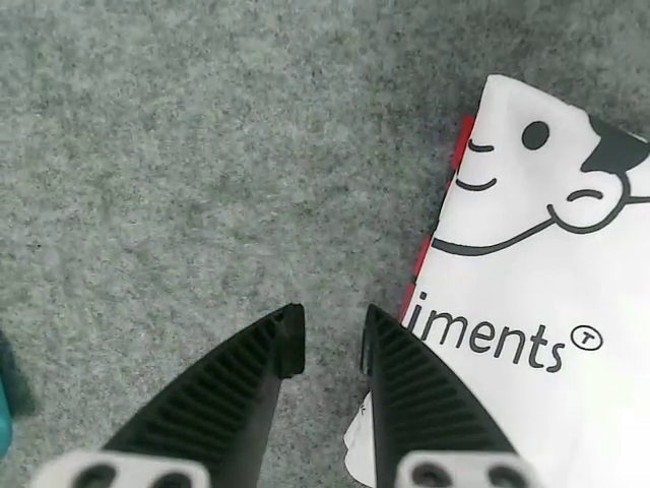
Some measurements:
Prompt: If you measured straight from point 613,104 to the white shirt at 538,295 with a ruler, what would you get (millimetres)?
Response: 83 mm

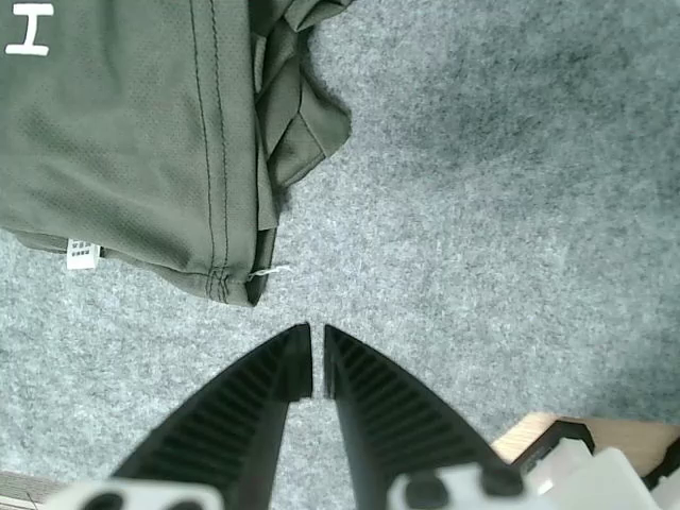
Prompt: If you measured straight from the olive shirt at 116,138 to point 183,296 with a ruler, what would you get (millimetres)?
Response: 90 mm

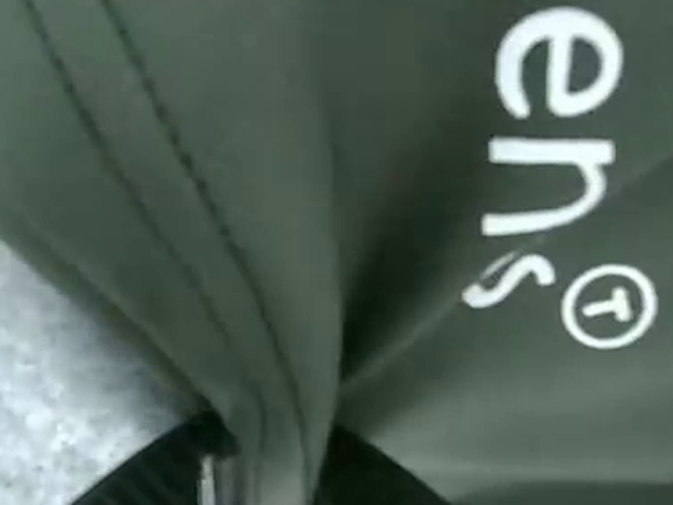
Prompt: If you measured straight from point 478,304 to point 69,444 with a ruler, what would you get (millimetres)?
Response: 60 mm

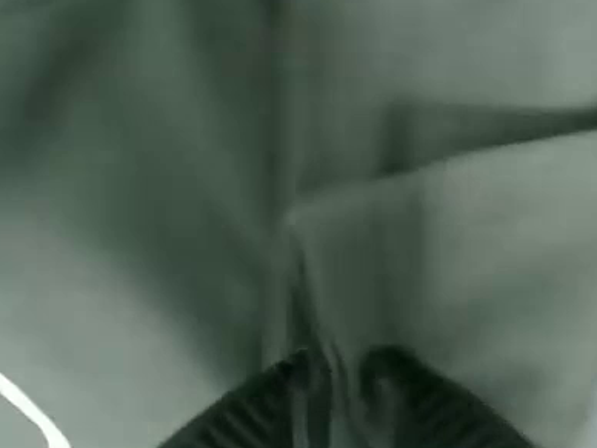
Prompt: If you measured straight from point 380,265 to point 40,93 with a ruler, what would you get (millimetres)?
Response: 70 mm

